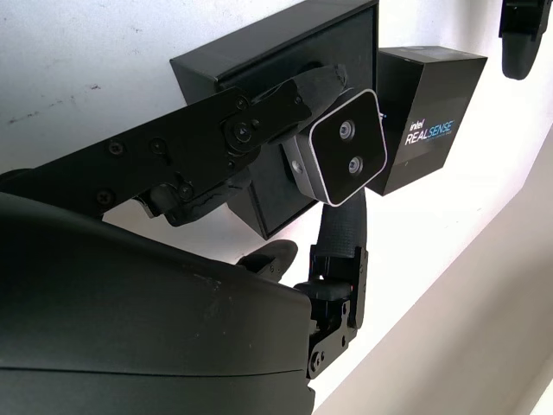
<question>Along the viewing direction, how far away is the surface at x=369, y=37? [millimetres]</question>
<answer>158 millimetres</answer>
<question>Please tell me the depth of the surface at x=368, y=19 as seen from the camera. [millimetres]</question>
<answer>152 millimetres</answer>
<question>does the box at pixel x=281, y=184 sit closer to the lens than the surface at x=9, y=81 does</question>
<answer>no</answer>
<question>Is the camera closer to the surface at x=88, y=60 than to the surface at x=95, y=357?</question>
<answer>no</answer>
